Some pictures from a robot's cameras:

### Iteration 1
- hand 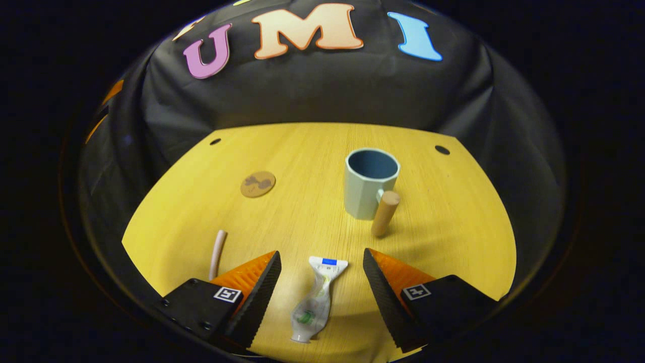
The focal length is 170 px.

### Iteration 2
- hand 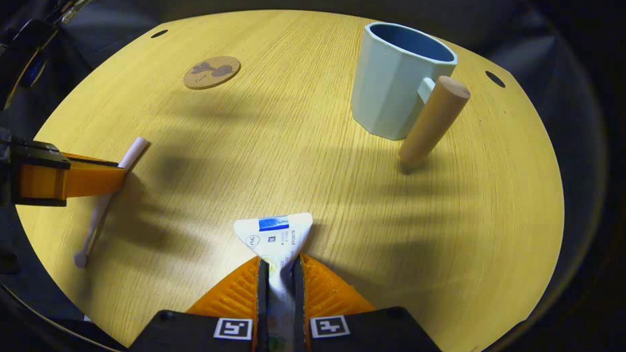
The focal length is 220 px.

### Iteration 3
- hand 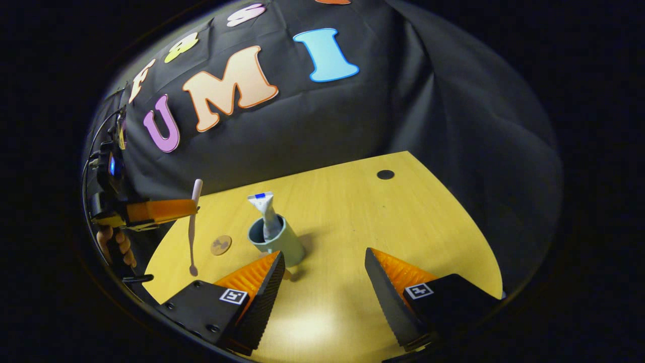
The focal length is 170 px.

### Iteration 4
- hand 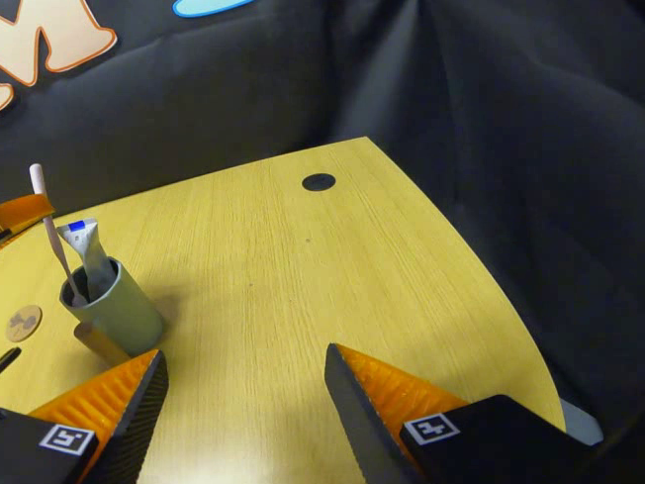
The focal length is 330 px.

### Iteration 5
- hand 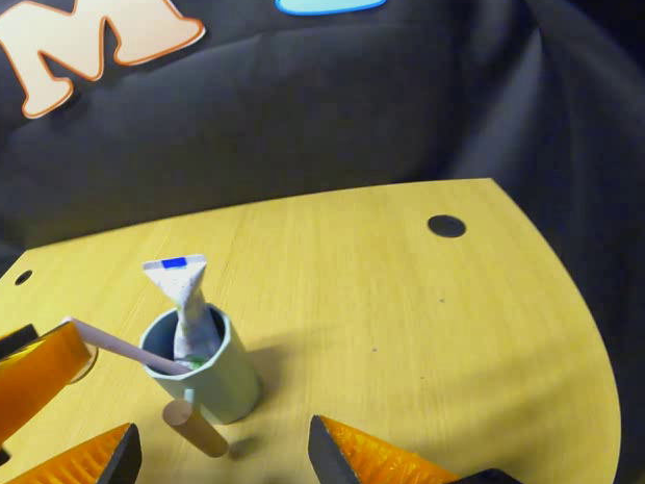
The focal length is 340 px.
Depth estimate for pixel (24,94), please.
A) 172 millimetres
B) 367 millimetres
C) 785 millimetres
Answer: B
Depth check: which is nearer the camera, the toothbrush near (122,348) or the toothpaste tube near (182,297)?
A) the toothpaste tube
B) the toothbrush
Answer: B
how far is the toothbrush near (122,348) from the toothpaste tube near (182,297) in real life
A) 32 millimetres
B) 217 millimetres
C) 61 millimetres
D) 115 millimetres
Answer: C
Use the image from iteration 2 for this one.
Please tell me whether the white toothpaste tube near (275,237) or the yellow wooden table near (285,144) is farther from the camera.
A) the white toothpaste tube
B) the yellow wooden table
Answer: B
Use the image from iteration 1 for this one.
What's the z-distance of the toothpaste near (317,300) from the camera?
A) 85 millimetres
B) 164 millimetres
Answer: B
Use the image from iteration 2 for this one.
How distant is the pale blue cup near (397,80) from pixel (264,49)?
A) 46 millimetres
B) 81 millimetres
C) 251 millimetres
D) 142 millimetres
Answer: C
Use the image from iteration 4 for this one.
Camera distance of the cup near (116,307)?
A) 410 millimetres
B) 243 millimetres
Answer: B
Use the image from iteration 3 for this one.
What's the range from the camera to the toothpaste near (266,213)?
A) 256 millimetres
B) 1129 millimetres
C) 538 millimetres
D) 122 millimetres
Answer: A
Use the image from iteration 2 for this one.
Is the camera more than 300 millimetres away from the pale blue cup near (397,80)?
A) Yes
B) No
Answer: B
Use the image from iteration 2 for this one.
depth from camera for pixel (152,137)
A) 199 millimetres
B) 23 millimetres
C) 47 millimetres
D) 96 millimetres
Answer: A
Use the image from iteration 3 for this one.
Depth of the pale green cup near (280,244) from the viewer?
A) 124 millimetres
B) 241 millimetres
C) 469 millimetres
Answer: B
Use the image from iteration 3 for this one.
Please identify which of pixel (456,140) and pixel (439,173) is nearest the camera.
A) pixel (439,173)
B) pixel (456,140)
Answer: B
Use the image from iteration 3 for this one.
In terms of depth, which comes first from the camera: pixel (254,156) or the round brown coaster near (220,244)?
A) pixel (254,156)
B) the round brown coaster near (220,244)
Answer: B
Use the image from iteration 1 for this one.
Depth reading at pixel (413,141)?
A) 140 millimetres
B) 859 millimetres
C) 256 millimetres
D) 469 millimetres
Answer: D
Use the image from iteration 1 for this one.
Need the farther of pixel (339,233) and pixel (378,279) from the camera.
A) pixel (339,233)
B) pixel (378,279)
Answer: A
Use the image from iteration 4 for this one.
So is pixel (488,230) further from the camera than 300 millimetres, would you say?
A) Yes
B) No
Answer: A
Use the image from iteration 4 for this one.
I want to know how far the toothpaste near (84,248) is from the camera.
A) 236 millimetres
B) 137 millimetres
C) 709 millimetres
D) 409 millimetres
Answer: A
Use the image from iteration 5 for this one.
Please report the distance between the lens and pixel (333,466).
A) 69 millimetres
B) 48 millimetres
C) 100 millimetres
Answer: C
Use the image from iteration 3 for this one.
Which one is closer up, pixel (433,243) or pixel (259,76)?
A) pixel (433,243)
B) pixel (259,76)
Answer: A
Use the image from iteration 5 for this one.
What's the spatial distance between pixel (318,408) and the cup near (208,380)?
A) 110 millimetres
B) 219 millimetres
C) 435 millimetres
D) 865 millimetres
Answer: A
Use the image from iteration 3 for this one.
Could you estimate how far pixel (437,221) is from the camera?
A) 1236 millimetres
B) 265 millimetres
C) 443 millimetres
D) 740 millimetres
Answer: B
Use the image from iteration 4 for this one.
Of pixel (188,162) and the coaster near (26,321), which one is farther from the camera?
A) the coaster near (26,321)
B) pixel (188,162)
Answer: B
